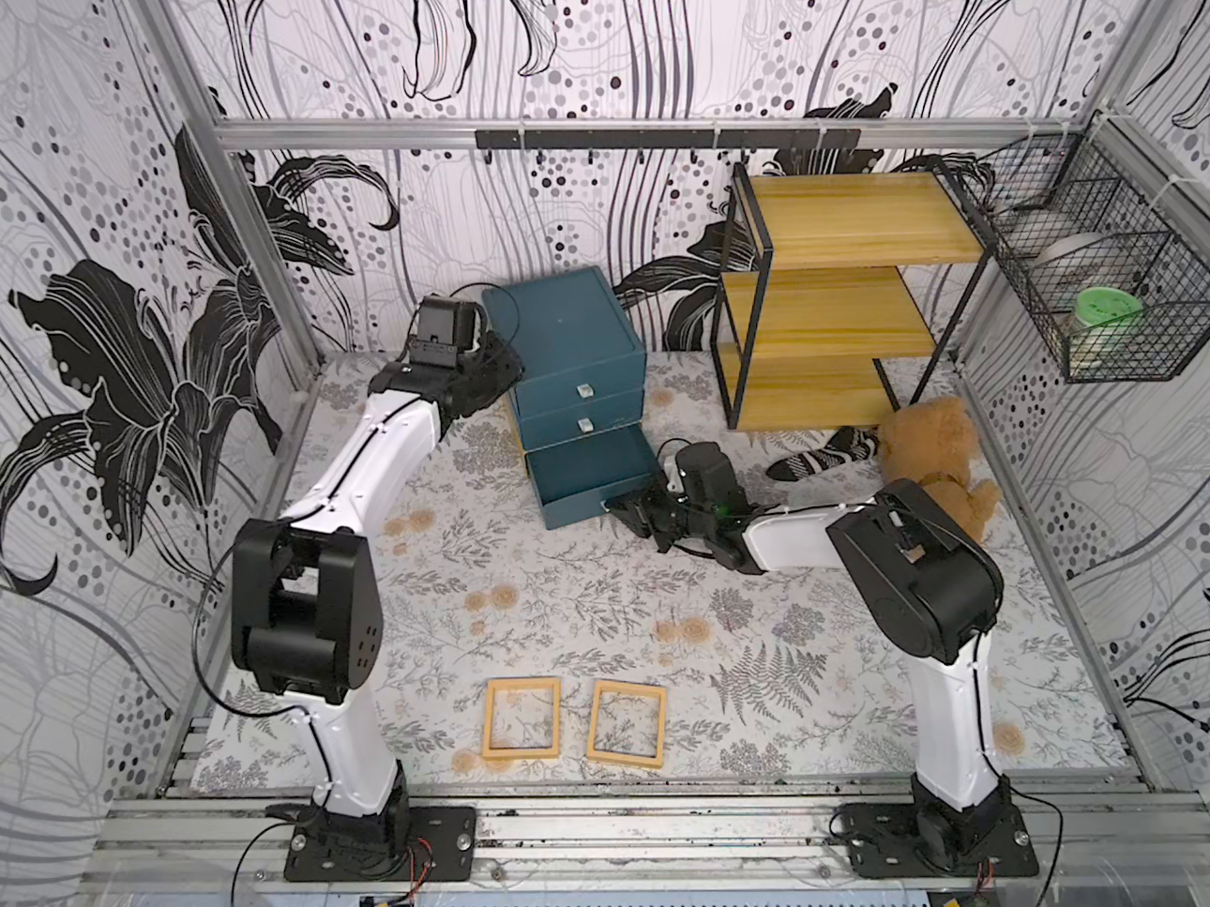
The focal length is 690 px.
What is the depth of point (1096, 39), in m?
0.871
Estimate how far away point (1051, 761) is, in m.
0.804
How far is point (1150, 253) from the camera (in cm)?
80.5
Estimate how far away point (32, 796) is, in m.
0.680
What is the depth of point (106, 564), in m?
0.773
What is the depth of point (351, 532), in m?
0.506
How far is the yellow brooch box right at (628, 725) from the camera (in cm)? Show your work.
Actual size ≈ 9.3 cm
Edges: (590, 725), (667, 725)
Size in pixels = 667 - 590 = 77 px
Distance = focal length × actual size / size in pixels = 690 × 9.3 / 77 = 83.3 cm
